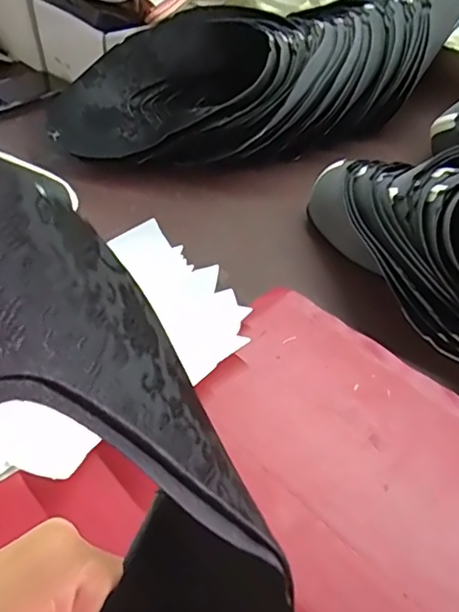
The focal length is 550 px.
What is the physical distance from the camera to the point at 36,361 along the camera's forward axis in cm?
12.8

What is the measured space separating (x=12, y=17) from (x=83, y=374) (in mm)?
769

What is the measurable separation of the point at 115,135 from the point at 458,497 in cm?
46.4

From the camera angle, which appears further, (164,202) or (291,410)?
(164,202)

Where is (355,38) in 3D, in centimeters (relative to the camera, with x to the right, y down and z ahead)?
(13.4, -28.3, 58.7)

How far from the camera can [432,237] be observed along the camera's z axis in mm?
417

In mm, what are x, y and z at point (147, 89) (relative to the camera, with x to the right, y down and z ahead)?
(-91, -240, 618)

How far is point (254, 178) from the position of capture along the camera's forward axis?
578mm

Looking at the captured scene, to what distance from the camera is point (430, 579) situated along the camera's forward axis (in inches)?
10.63

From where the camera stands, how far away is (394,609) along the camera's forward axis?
26.0cm

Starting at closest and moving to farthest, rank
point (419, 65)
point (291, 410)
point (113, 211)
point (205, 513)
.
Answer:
1. point (205, 513)
2. point (291, 410)
3. point (113, 211)
4. point (419, 65)

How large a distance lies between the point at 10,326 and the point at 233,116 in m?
0.464

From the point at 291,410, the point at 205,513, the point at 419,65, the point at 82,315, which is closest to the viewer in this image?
the point at 82,315

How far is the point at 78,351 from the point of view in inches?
5.44

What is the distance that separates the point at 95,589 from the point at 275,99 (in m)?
0.478

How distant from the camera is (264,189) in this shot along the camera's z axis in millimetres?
569

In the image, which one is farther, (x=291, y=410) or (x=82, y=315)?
(x=291, y=410)

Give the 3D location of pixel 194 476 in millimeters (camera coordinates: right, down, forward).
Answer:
(-10, 50, 160)

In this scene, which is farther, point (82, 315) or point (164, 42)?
point (164, 42)

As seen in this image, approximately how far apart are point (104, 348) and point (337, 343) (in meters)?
0.261

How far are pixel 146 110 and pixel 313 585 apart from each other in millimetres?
518

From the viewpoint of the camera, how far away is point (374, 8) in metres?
0.611

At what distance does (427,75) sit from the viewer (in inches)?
24.89
